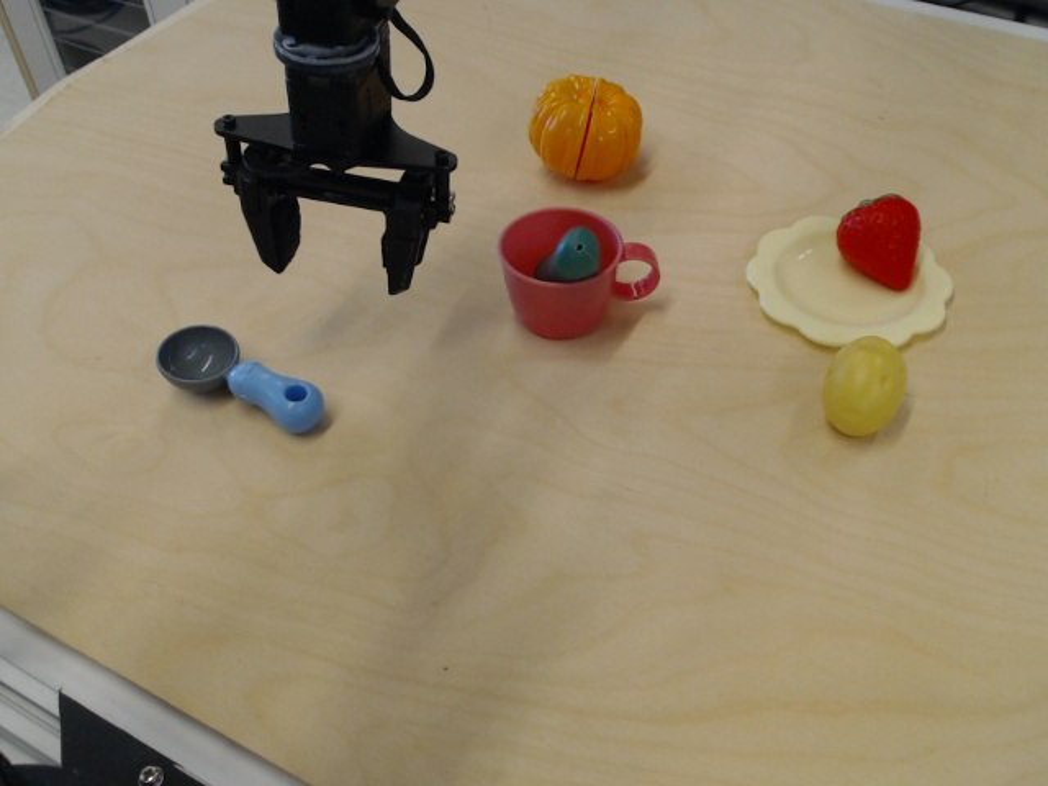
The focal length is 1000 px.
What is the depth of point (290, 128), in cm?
41.7
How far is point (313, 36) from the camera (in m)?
0.368
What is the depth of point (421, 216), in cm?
41.7
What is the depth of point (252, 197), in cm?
42.4
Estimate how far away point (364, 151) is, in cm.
40.7
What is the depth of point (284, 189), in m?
0.429
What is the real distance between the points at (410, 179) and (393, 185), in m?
0.011
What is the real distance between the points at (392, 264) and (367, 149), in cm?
5.1
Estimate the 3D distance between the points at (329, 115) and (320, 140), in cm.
1.3
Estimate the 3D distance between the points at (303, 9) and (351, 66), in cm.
2.5
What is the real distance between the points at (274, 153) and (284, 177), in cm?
1.4
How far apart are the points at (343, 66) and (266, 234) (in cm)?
9.8
